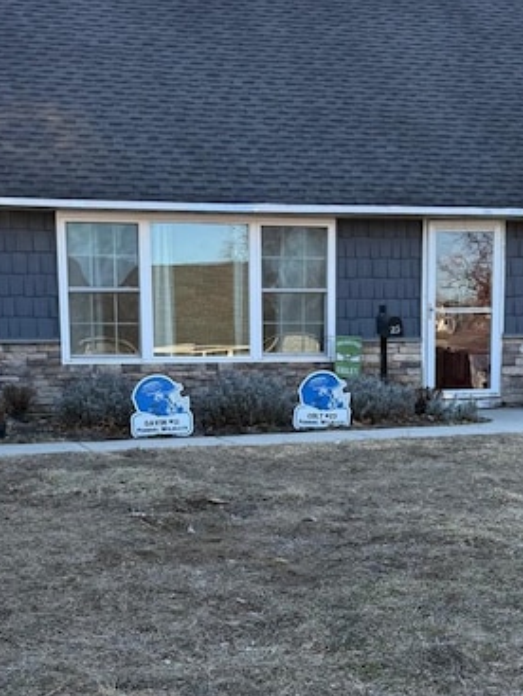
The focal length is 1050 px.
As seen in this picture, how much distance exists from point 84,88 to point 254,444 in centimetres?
590

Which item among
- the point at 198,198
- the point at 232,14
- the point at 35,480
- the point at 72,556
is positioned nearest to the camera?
the point at 72,556

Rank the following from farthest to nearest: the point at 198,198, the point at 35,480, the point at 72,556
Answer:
1. the point at 198,198
2. the point at 35,480
3. the point at 72,556

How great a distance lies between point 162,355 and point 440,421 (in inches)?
136

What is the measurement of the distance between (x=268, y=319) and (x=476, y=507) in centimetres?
646

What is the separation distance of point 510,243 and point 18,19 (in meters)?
7.01

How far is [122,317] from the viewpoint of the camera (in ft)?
42.1

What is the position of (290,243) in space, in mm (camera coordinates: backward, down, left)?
(-13272, -1242, -357)

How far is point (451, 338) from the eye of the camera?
13933 millimetres

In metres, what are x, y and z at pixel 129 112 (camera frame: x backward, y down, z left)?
(-13.51, -2.84, 1.62)

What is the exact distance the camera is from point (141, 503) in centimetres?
705

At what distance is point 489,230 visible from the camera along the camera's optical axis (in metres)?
13.8

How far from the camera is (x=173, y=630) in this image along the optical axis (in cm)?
446

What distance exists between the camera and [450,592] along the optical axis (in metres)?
5.08

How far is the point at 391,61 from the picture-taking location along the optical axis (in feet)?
50.7

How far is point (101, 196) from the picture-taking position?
12306 mm

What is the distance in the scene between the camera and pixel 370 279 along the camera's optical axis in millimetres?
13466

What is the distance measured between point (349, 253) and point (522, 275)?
2.33 metres

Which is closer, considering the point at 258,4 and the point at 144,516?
the point at 144,516

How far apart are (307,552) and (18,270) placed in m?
7.52

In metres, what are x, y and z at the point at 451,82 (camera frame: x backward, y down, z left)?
(-15.31, -3.60, -2.63)

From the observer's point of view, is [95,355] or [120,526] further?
[95,355]

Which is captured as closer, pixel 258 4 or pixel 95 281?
pixel 95 281
